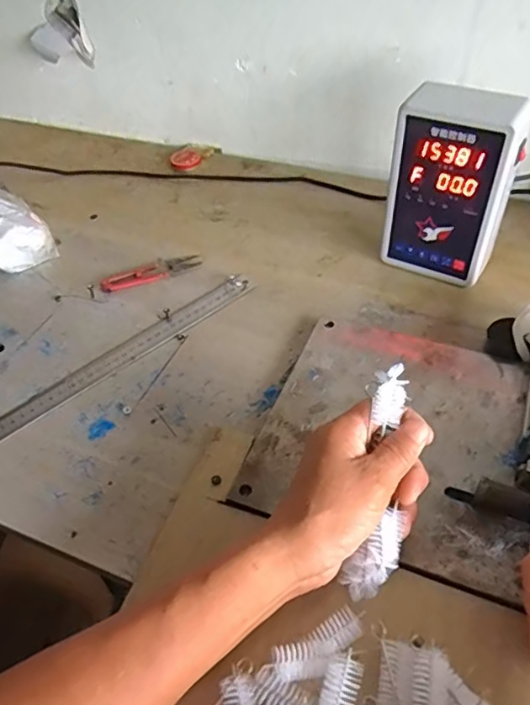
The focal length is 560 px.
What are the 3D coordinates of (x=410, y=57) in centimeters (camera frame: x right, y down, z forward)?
(17.7, -35.9, 70.0)

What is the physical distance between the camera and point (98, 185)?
0.834 metres

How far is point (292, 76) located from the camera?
763 millimetres

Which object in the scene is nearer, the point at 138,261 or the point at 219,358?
the point at 219,358

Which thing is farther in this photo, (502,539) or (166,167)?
(166,167)

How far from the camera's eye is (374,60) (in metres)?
0.715

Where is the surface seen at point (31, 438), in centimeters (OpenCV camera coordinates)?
(-21.7, 8.0, 51.8)

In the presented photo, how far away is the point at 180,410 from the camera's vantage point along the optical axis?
20.86 inches

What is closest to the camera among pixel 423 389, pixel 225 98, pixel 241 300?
pixel 423 389

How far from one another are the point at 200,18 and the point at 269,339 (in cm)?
46.3

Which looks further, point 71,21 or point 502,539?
point 71,21

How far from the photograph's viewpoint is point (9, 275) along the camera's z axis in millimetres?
698

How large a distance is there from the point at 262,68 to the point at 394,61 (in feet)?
0.586

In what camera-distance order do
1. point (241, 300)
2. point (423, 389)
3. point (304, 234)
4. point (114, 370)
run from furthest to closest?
point (304, 234) > point (241, 300) > point (114, 370) > point (423, 389)

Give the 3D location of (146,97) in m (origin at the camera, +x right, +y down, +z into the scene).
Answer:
(-0.183, -0.395, 0.881)

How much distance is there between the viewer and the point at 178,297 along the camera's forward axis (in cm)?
64.1

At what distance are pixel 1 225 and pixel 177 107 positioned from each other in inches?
13.62

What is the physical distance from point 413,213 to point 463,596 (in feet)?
1.261

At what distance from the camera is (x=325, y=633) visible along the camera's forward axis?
14.04 inches

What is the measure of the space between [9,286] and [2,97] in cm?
51.2

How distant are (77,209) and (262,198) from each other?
256 millimetres

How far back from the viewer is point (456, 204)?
22.42 inches

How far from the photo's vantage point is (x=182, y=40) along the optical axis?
792 mm
